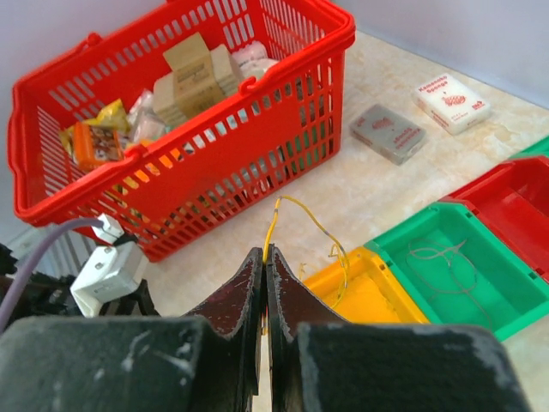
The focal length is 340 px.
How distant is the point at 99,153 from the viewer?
1.808 ft

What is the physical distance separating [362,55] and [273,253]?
70.0 cm

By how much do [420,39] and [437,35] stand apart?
0.040 metres

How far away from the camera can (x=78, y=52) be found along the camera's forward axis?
534 mm

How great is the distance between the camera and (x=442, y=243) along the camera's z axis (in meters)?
0.465

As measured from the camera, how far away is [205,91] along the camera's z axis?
53.9 cm

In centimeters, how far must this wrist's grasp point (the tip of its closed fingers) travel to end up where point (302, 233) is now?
38.8

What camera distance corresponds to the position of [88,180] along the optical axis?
0.358 m

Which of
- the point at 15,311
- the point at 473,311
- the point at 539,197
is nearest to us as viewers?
the point at 15,311

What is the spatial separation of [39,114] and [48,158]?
0.349ft

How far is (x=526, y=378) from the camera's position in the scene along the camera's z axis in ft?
1.211

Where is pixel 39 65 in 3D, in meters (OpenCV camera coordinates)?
(-0.387, -0.236, 0.548)

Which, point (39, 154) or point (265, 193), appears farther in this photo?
point (265, 193)

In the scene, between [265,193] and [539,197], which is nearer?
[539,197]

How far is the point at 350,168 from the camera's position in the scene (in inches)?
22.57

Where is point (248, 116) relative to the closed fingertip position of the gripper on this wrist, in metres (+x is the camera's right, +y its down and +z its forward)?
(-0.028, -0.133, 0.263)

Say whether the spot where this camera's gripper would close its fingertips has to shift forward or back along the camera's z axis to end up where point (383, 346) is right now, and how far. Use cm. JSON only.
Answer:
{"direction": "back", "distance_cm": 11.7}

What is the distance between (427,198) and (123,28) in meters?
0.554

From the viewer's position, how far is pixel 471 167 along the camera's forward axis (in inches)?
20.31

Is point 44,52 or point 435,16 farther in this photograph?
point 435,16

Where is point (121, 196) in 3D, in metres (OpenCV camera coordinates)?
(-0.188, -0.016, 0.412)

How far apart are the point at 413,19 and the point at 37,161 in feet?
2.262

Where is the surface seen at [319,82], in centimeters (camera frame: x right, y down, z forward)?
(5.9, -16.5, 44.0)

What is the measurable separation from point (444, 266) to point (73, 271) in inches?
24.53

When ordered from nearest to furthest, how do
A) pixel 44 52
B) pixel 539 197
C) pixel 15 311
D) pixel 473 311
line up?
pixel 15 311, pixel 473 311, pixel 539 197, pixel 44 52

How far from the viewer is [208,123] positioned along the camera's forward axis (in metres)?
0.379

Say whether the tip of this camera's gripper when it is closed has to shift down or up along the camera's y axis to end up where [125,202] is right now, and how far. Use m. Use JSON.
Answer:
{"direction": "up", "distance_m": 0.028}
